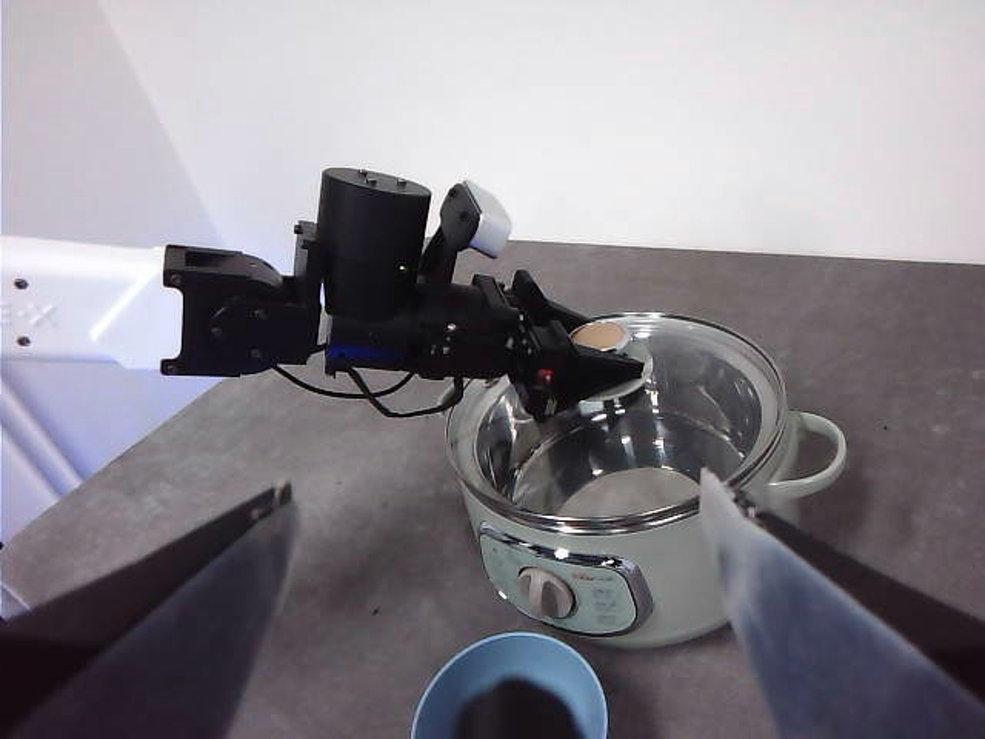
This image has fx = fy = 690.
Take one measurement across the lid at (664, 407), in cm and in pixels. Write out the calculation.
Physical span ≈ 22.4 cm
Edges: (480, 498), (768, 357)
Apparent span = √((768 − 480)² + (498 − 357)²) = 321 px
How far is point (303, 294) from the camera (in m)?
0.370
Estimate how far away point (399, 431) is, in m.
0.759
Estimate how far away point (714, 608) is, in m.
0.450
